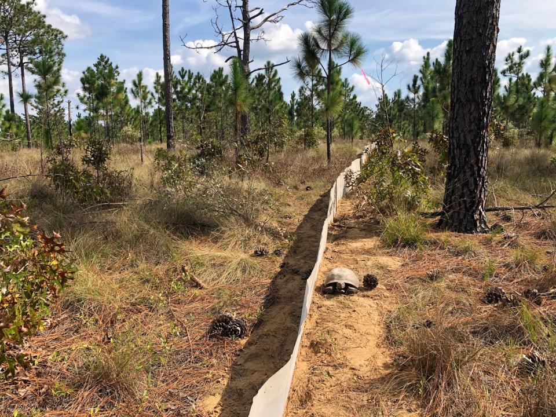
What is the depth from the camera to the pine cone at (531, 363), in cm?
236.3
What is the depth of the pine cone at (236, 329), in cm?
335.4
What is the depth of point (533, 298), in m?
3.129
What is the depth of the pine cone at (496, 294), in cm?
320.9
